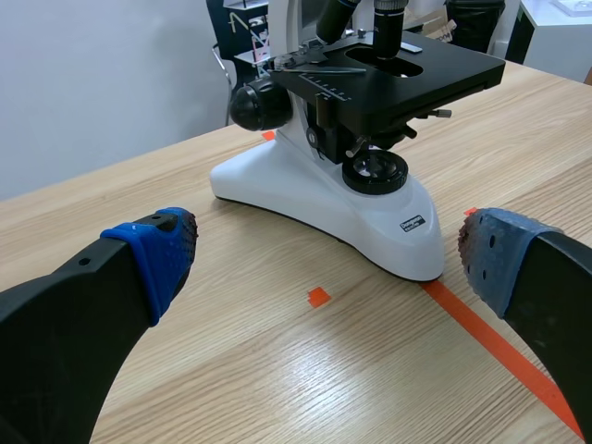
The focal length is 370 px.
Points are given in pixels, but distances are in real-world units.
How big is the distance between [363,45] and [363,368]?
28.1cm

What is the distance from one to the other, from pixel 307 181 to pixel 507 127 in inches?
14.60

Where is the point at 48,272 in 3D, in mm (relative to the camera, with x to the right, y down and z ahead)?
(-288, 50, 414)

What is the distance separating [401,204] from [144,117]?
1.389 m

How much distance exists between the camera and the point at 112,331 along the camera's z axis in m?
0.085

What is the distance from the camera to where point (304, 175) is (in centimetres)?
39.6

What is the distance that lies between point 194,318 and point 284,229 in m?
0.144

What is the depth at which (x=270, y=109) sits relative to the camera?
372 millimetres

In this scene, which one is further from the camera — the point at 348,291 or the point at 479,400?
the point at 348,291

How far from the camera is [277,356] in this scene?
31.6 centimetres

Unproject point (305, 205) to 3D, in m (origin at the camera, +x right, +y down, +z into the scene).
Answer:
(0.007, -0.024, 0.392)

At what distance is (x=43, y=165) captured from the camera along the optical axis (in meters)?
1.314

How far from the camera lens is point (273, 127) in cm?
39.2

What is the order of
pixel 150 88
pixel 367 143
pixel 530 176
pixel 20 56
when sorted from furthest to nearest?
pixel 150 88
pixel 20 56
pixel 530 176
pixel 367 143

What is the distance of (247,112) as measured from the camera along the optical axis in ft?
1.226

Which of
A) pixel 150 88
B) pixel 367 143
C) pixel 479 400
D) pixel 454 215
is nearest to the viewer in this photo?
pixel 479 400

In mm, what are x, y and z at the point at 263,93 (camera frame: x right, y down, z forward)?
(-36, -136, 366)

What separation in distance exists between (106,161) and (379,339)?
1.445 m

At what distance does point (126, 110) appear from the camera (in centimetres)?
140.1

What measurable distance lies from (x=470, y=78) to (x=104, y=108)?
4.677 ft

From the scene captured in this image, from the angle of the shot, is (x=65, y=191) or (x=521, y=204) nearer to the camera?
(x=521, y=204)

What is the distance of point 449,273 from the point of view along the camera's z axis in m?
0.366
